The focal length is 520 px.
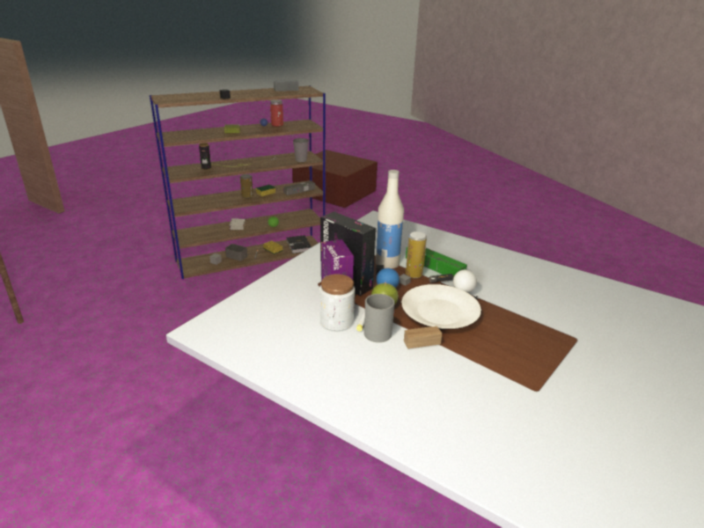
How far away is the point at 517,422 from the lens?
1.083 meters

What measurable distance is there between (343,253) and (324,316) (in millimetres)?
175

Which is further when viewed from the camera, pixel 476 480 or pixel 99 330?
pixel 99 330

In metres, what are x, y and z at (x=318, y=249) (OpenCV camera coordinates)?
(-0.112, -0.048, 1.729)

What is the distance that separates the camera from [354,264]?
1.451 metres

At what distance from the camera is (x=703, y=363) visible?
1269mm

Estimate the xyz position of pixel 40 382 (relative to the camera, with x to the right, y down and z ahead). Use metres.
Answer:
(-1.297, 0.494, 2.186)

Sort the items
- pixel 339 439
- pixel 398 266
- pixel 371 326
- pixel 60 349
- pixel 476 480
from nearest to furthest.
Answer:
1. pixel 476 480
2. pixel 371 326
3. pixel 398 266
4. pixel 339 439
5. pixel 60 349

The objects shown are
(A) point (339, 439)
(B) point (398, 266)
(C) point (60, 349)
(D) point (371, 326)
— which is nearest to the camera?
(D) point (371, 326)

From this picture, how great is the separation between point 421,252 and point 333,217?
0.913 ft

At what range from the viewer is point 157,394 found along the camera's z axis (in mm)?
2142

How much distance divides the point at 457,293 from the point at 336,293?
385 millimetres

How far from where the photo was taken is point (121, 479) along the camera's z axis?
178.7 centimetres

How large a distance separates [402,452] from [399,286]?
1.989 ft

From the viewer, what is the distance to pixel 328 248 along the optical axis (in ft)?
4.573

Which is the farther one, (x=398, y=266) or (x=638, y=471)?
(x=398, y=266)

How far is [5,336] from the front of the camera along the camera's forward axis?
2.445 meters

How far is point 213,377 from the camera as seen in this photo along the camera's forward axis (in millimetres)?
2238

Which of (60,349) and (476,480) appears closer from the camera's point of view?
(476,480)

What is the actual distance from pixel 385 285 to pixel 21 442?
1.511m

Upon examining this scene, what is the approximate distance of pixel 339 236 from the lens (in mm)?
1451

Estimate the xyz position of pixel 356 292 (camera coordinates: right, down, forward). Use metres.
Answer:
(0.014, 0.081, 1.486)

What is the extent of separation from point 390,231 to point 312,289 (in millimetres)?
287
